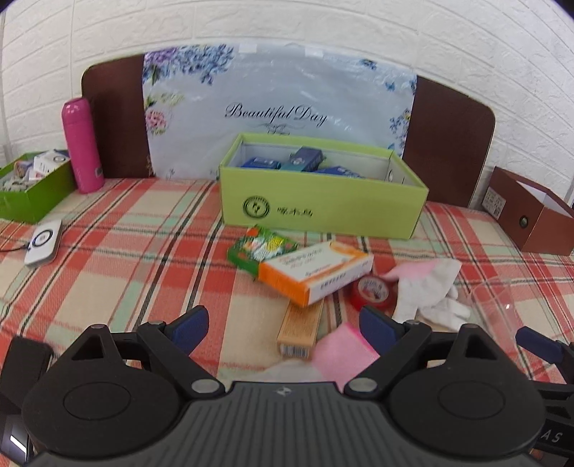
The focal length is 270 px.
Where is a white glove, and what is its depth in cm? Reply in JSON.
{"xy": [430, 287], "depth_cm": 25.8}
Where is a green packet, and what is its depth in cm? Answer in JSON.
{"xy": [261, 247], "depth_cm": 31.1}
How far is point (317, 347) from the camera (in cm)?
23.1
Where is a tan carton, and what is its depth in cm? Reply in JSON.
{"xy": [299, 330], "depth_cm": 22.2}
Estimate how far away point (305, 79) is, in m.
0.377
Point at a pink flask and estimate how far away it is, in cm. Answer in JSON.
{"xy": [81, 143], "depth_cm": 37.3}
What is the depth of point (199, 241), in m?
0.337
